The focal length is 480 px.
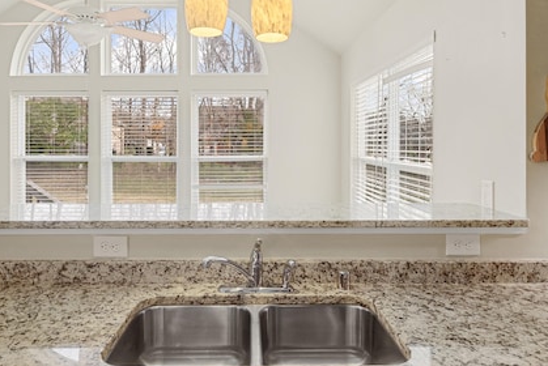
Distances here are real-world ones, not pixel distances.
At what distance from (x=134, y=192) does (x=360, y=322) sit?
165 inches

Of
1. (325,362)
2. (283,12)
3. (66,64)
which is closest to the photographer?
(283,12)

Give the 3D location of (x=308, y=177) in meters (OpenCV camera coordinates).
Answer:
(0.38, -0.07, 5.37)

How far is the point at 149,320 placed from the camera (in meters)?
1.47

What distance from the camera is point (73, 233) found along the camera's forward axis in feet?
5.30

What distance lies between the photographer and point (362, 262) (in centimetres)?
167

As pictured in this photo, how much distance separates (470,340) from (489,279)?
576mm

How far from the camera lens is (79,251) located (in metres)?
1.63

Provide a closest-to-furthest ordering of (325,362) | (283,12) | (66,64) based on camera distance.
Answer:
(283,12)
(325,362)
(66,64)

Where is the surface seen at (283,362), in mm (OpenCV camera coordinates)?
(26, 545, 1493)

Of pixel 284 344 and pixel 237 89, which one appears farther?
pixel 237 89

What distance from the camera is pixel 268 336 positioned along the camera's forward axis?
1.51m

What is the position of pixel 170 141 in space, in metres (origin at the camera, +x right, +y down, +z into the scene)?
(-1.15, -0.46, 5.22)

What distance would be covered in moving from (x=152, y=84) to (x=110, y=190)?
4.11ft

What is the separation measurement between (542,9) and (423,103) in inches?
49.2

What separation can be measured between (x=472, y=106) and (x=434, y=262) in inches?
32.4

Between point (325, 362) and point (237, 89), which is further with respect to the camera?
point (237, 89)

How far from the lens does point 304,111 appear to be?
5.29 m

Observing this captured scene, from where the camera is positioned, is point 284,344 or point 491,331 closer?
point 491,331

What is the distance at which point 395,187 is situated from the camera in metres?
3.50

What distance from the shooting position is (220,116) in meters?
5.26

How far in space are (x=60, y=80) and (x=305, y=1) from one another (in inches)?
110

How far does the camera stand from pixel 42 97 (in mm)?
5115
